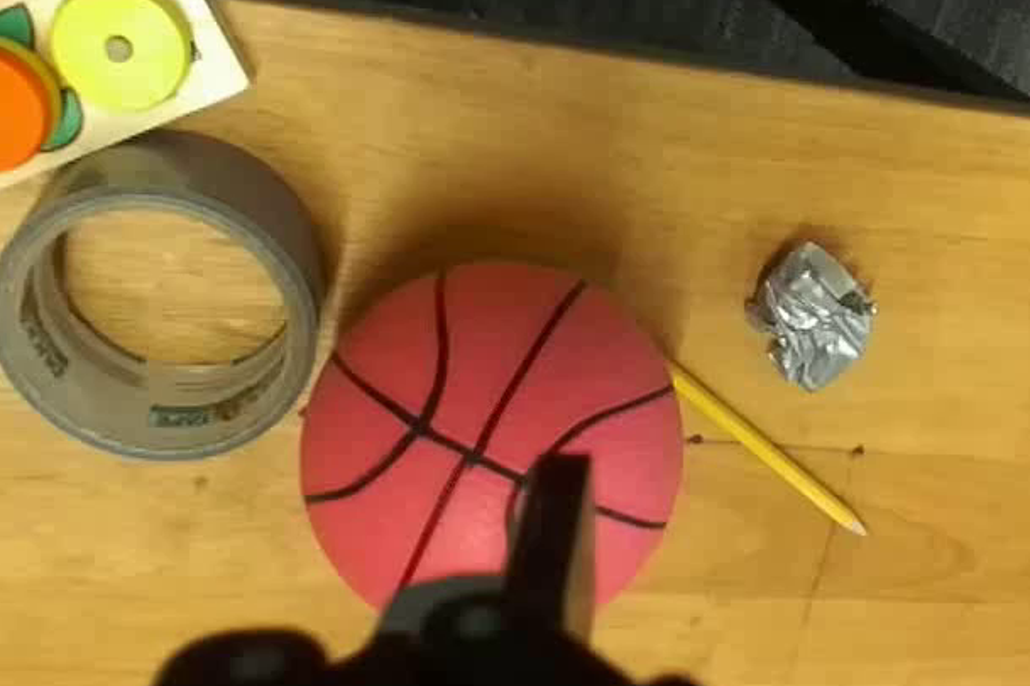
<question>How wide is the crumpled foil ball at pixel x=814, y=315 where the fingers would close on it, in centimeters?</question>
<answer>5.0 cm</answer>
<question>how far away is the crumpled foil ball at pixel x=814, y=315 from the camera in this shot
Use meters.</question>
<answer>0.446 m</answer>
